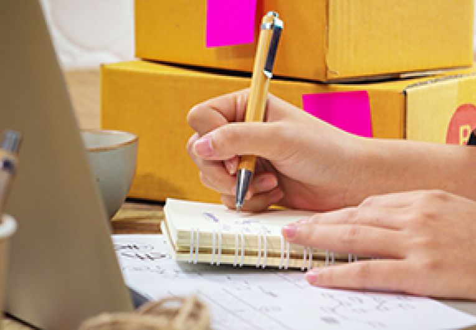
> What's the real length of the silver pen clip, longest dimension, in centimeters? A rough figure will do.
5 cm
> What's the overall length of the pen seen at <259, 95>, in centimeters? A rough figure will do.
15 cm
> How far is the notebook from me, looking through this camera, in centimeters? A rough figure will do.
61 cm
